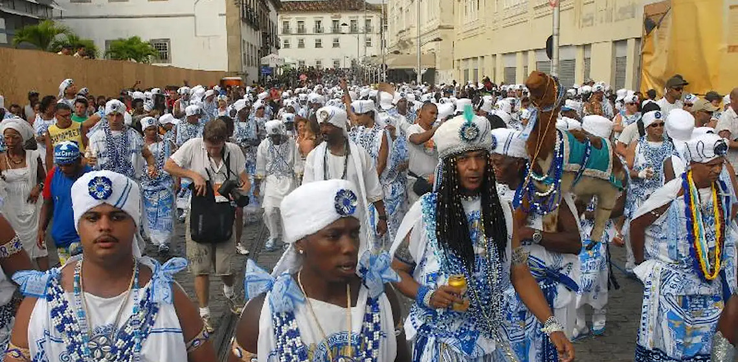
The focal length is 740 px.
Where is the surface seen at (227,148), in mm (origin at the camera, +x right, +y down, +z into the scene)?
(-1342, -310, 7020)

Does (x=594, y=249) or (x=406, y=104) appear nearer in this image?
(x=594, y=249)

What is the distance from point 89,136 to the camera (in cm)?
940

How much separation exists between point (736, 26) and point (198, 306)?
1577 centimetres

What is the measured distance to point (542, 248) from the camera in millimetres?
4398

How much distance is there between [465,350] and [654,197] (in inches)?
88.6

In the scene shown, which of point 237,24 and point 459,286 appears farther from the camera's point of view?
point 237,24

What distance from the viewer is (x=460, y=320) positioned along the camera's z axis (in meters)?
3.53

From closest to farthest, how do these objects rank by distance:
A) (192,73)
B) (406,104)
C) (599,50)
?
(406,104), (599,50), (192,73)

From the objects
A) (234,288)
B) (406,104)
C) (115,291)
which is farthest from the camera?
(406,104)

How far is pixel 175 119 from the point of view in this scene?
45.5ft

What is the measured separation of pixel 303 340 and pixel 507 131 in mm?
2037

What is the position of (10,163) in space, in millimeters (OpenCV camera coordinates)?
(-3547, -169, 7309)

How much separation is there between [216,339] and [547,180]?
11.3ft

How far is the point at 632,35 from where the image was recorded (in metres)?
22.9

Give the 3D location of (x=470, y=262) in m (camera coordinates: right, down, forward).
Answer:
(0.49, 0.39, 3.55)

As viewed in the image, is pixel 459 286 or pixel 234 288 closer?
pixel 459 286

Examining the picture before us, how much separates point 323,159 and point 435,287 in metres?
3.54

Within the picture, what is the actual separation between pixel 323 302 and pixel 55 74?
19.2 meters

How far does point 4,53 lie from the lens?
1594cm

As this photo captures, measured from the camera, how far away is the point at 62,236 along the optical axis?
20.5 feet

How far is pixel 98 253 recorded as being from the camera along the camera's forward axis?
2879 millimetres

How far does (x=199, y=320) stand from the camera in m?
3.03
